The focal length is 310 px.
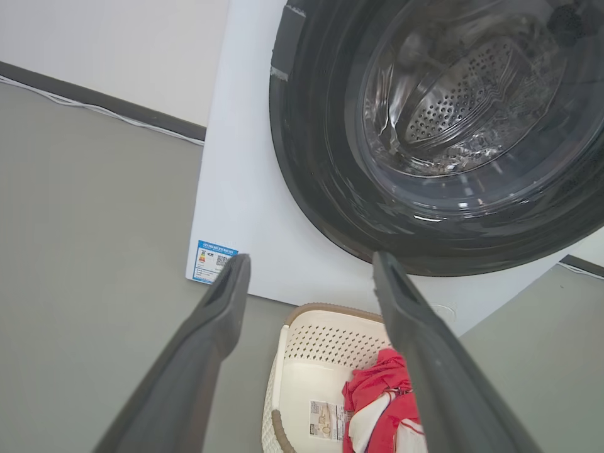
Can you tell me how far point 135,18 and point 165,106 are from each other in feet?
0.77

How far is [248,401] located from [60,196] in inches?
22.75

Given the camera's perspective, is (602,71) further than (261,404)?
No

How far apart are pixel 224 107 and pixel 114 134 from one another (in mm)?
676

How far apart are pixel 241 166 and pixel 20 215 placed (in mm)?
510

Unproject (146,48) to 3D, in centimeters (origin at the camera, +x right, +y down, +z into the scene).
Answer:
(-43.1, -49.2, 82.9)

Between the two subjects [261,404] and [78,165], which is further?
[78,165]

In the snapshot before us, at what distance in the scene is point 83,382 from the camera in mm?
440

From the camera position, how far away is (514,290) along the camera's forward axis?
0.54 metres

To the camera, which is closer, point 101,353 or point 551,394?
point 101,353

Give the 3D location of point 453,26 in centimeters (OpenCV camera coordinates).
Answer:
(16.5, -21.9, 31.4)

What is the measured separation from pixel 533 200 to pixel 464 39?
0.746ft

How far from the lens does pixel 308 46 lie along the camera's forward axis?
0.29m

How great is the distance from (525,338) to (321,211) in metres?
0.73

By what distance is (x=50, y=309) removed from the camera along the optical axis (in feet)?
1.62

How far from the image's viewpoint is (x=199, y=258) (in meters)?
0.54

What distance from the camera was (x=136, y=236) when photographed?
2.121ft

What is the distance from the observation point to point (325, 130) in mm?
362

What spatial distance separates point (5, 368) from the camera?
1.374ft

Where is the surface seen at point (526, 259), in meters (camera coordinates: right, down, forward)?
(0.323, 0.048, 0.422)

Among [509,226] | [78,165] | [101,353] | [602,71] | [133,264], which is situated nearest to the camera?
[602,71]

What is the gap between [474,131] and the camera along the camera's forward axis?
1.294ft

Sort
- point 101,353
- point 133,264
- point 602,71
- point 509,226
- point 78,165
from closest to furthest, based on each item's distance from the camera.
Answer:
point 602,71 → point 509,226 → point 101,353 → point 133,264 → point 78,165
